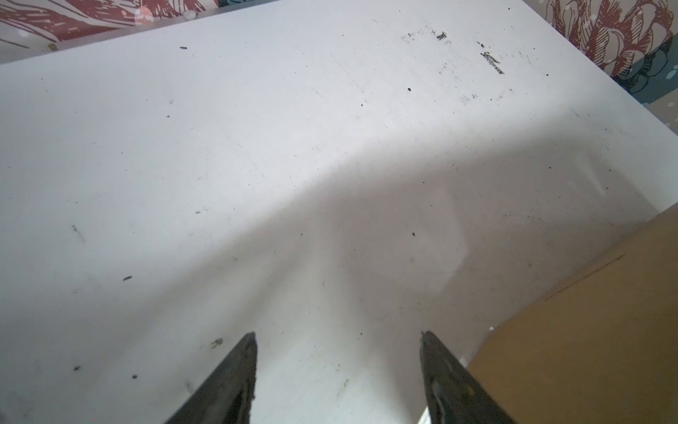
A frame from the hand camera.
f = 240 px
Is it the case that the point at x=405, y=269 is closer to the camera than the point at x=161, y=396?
no

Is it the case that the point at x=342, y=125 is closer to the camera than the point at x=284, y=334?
no

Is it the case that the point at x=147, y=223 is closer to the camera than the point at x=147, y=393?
no

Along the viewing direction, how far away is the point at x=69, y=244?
about 15.1cm

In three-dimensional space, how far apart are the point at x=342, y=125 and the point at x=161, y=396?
about 23.7cm

